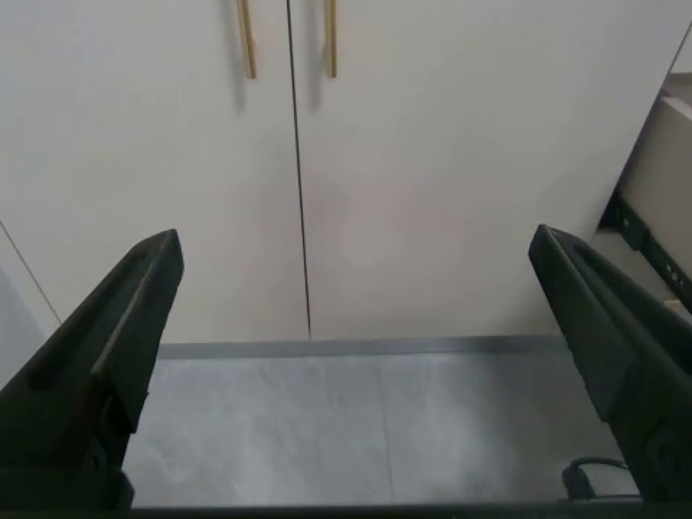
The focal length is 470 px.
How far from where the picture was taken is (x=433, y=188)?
0.60 metres

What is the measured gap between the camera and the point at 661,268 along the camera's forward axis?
1.830ft

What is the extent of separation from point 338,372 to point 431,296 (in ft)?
0.82

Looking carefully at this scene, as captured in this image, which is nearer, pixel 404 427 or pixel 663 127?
pixel 663 127

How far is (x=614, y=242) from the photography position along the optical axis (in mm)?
659

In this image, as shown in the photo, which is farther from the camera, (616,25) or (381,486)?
(381,486)

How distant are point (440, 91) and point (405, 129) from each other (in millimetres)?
54

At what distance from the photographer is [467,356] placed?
2.946 feet

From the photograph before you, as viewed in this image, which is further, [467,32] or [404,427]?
[404,427]

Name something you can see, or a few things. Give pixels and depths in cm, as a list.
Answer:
- double cabinet doors [470, 144]: 55.8 cm

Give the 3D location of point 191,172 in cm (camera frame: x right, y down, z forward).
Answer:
(-18.4, -10.3, 55.4)

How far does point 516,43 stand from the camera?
1.585 feet

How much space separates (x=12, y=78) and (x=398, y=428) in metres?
0.72

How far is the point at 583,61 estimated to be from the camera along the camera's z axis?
19.73 inches

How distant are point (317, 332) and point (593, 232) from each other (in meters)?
0.43

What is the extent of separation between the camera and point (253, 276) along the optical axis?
67.9 cm

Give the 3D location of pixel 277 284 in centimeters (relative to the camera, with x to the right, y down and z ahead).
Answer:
(-10.2, 3.7, 69.5)

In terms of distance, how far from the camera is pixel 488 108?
0.53m
